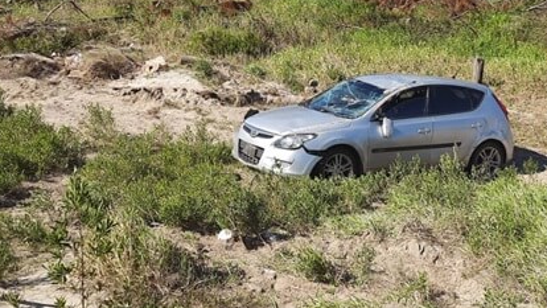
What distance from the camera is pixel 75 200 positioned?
23.1 feet

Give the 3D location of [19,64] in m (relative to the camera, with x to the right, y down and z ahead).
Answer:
(-4.93, -1.75, 18.03)

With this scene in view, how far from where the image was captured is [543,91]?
16.2 m

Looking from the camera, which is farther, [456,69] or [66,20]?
[66,20]

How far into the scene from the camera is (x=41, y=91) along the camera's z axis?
16.9m

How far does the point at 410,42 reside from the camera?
19.9 metres

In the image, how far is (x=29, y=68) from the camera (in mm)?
17953

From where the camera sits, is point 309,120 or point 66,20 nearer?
point 309,120

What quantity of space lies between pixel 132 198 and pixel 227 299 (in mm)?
2342

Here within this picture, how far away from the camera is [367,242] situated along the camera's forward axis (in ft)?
30.3

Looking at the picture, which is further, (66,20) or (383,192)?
(66,20)

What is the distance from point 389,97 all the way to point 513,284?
394cm

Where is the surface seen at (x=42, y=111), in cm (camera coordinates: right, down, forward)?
(-387, -71, 1552)

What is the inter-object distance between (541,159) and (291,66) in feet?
20.2

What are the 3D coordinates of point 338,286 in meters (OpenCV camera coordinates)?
(0.63, 1.27, 8.39)

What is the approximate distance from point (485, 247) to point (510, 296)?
3.58 ft

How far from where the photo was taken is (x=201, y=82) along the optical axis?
54.2ft

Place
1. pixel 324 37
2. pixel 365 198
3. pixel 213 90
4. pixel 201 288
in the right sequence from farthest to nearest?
1. pixel 324 37
2. pixel 213 90
3. pixel 365 198
4. pixel 201 288

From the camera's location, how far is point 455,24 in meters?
21.3

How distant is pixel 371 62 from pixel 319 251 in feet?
29.8

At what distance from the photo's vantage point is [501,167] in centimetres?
1227

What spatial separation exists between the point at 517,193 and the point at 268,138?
319cm

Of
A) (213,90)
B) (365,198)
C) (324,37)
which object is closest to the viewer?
(365,198)
